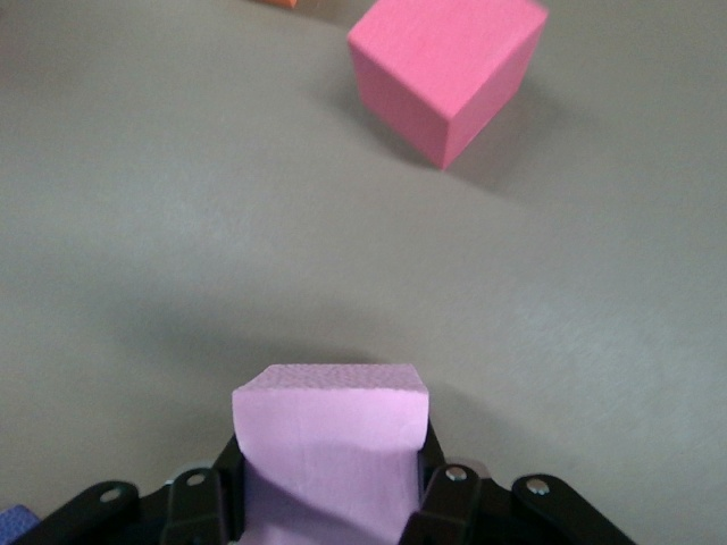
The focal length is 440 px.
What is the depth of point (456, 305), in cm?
22.2
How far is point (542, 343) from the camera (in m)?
0.216
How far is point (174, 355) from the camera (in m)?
0.234
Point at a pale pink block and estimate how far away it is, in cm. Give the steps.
Pixel: (332, 436)
Opposite edges: (244, 454), (416, 454)
Size in pixels = 416 − 244 = 172 px
Actual size ≈ 4.9 cm
Depth = focal length × actual size / size in pixels = 440 × 4.9 / 172 = 12.5 cm
